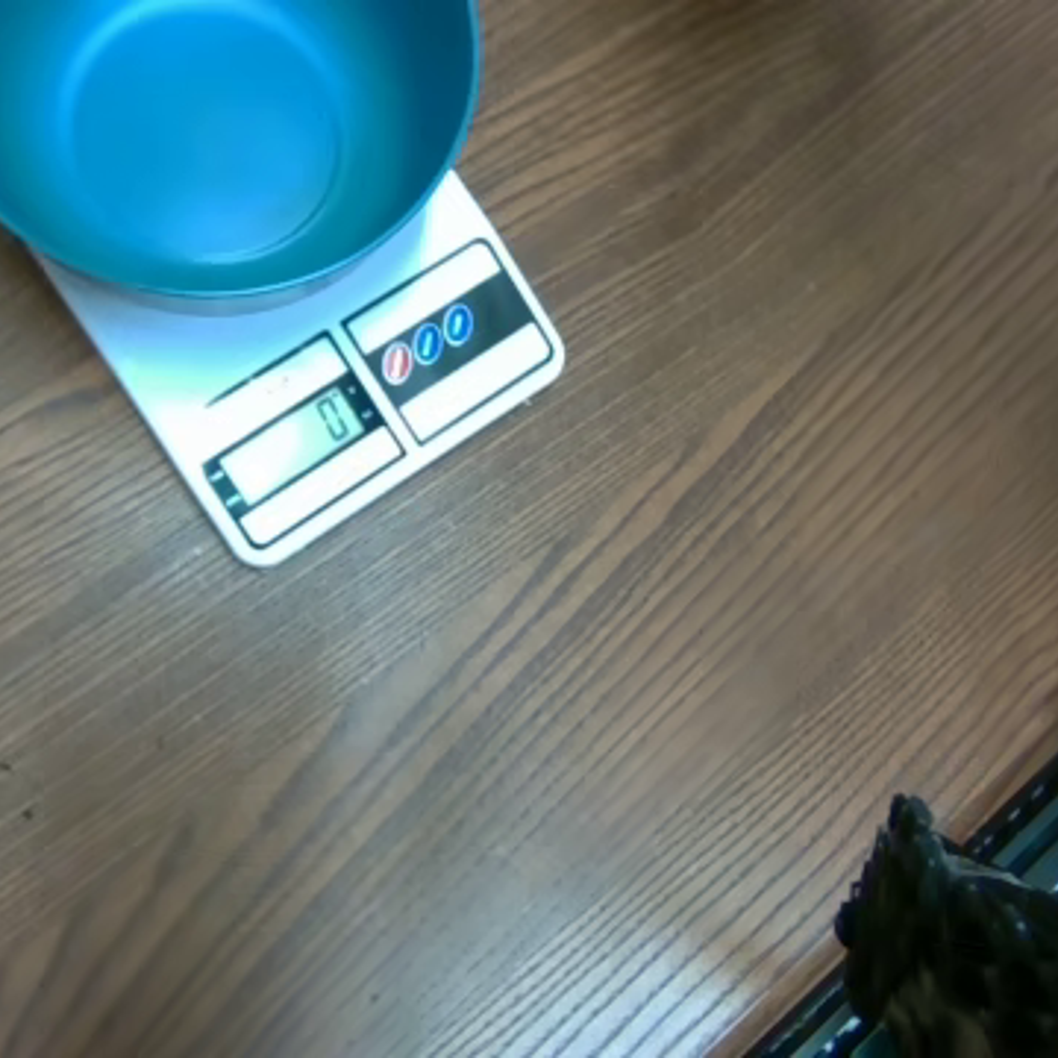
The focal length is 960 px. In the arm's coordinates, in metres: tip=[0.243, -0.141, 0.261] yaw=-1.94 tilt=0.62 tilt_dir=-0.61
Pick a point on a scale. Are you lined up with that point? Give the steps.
Scale: at (307, 398)
Spot straight below the gripper: (298, 723)
Gap right in the picture ≈ -0.001 m
Gap up in the picture ≈ 0.120 m
Picture right, in the arm's axes = (cos(yaw), sin(yaw)) = (cos(-1.94), sin(-1.94)) = (-0.361, -0.933)
Picture up, in the arm's axes = (-sin(yaw), cos(yaw)) = (0.933, -0.361)
Move = gap right · picture right + gap up · picture up = -0.001 · (-0.361, -0.933) + 0.120 · (0.933, -0.361) = (0.112, -0.042) m
New position = tip + move = (0.243, -0.141) + (0.112, -0.042) = (0.355, -0.183) m
Distance to move = √(0.112² + (-0.042)²) = 0.120 m
Lined up (within 0.02 m)? 0.120 ≥ 0.02, so no
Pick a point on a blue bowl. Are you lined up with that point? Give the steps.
Blue bowl: at (201, 142)
Spot straight below the gripper: (298, 723)
Gap right in the picture ≈ -0.043 m
Gap up in the picture ≈ 0.208 m
Picture right, in the arm's axes = (cos(yaw), sin(yaw)) = (cos(-1.94), sin(-1.94)) = (-0.361, -0.933)
Picture up, in the arm's axes = (-sin(yaw), cos(yaw)) = (0.933, -0.361)
Move = gap right · picture right + gap up · picture up = -0.043 · (-0.361, -0.933) + 0.208 · (0.933, -0.361) = (0.210, -0.035) m
New position = tip + move = (0.243, -0.141) + (0.210, -0.035) = (0.453, -0.176) m
Distance to move = √(0.210² + (-0.035)²) = 0.213 m
Lined up (within 0.02 m)? 0.213 ≥ 0.02, so no
